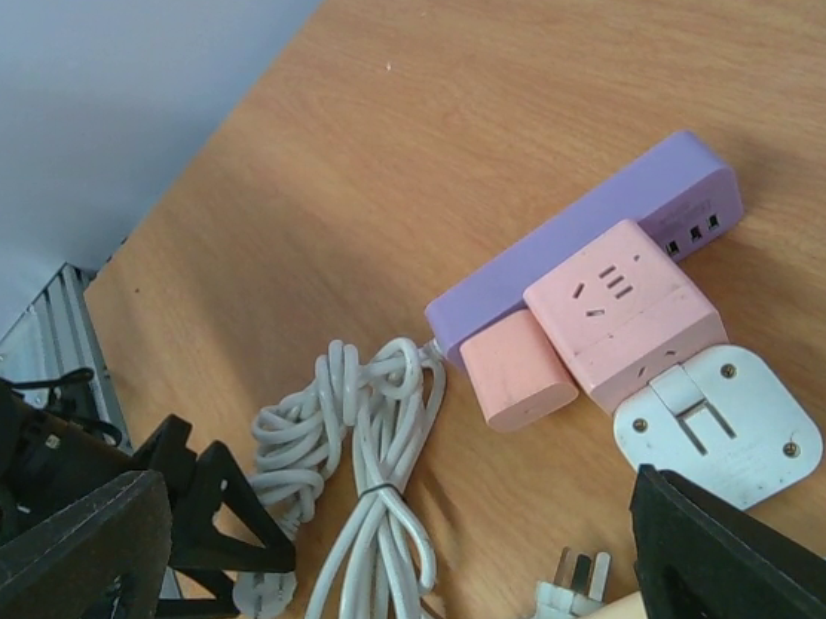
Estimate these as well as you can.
**Question:** Numbering the items starting from the image's left edge, which gets number 1, the small pink adapter at (516, 373) or the white adapter at (719, 425)?
A) the white adapter
B) the small pink adapter
**Answer:** B) the small pink adapter

**Question:** Ranking the objects by how close they appear to the image's bottom edge, closest first, does the purple power strip rank above the white adapter at (719, 425)?
A) yes
B) no
**Answer:** B) no

**Question:** In image coordinates where x increases rightward, what sign, negative or positive, does the horizontal displacement from the white adapter at (719, 425) to the small pink adapter at (516, 373) have?
A) negative
B) positive
**Answer:** A) negative

**Question:** If rows were numbered upward starting from the bottom edge, which of the purple power strip or the small pink adapter at (516, 373) would be in a lower-numbered row?
A) the small pink adapter
B) the purple power strip
**Answer:** A) the small pink adapter

